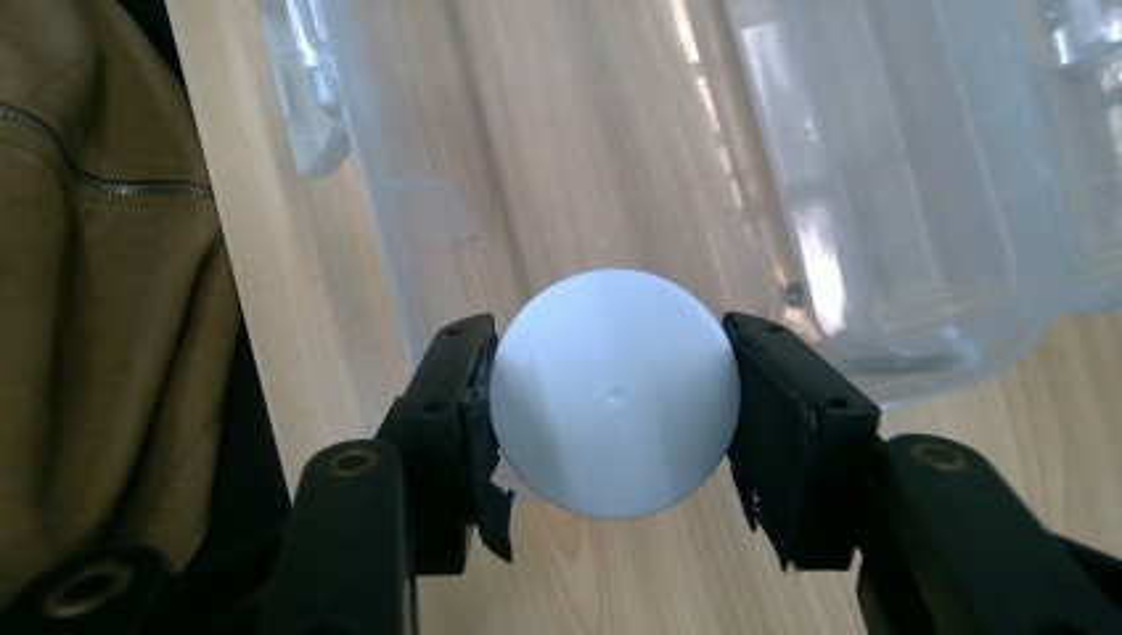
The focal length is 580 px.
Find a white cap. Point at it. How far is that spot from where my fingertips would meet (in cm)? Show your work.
Where the fingertips would meet: at (605, 361), depth ≈ 11.2 cm
White cap: at (612, 374), depth ≈ 8.8 cm
Ahead = object depth - fingertip depth = 8.8 - 11.2 = -2.4 cm
Right of the fingertips ≈ -0.1 cm
Down from the fingertips ≈ 0.0 cm
Distance = sqrt(ahead^2 + right^2 + down^2) = sqrt((-2.4)^2 + (-0.1)^2 + 0.0^2) = 2.4 cm
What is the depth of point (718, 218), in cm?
26.7
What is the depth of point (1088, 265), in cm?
26.9
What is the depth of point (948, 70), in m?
0.271
